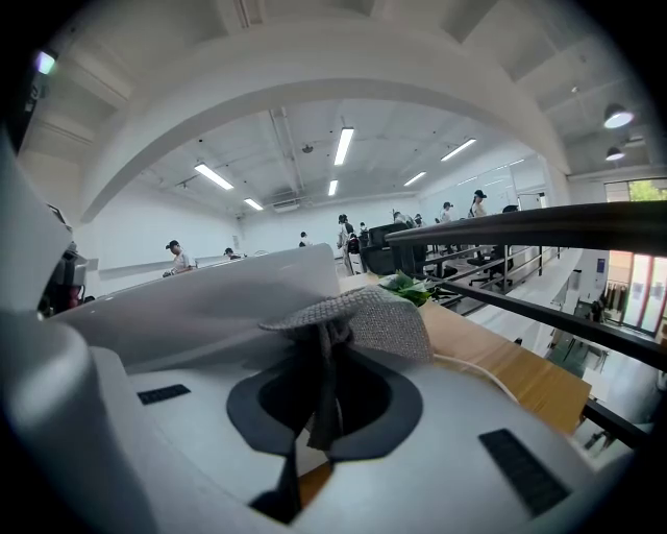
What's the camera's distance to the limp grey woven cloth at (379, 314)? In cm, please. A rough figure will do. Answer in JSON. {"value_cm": 10}
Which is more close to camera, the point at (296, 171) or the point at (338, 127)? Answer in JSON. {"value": "point at (338, 127)"}
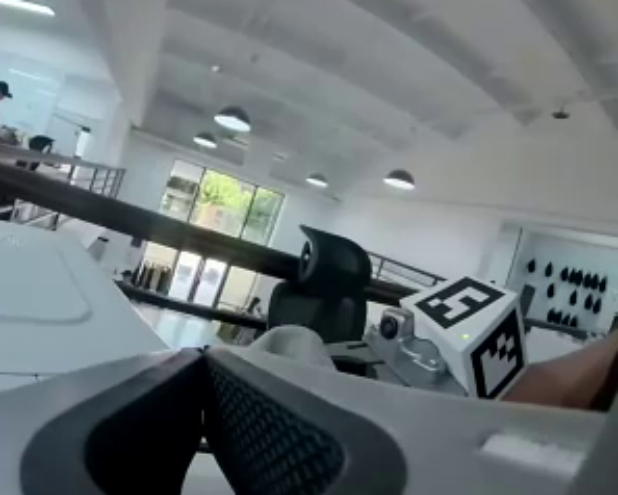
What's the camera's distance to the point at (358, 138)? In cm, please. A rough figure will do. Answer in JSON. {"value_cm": 623}
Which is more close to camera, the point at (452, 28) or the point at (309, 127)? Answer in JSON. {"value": "point at (452, 28)"}
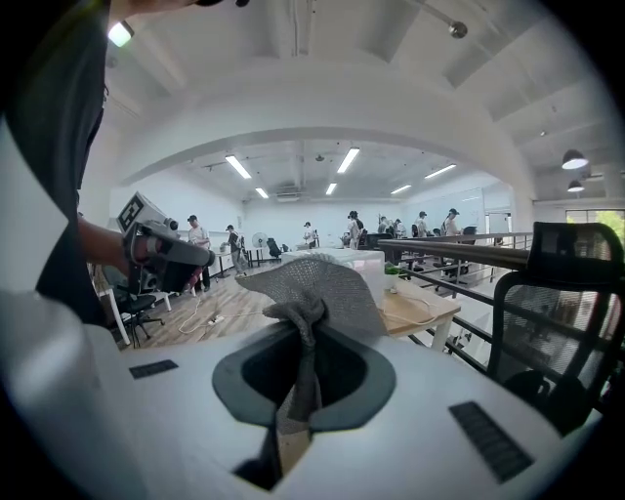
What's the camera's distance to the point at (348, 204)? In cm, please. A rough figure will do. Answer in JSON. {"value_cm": 584}
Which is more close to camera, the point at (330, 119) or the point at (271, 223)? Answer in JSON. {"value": "point at (330, 119)"}
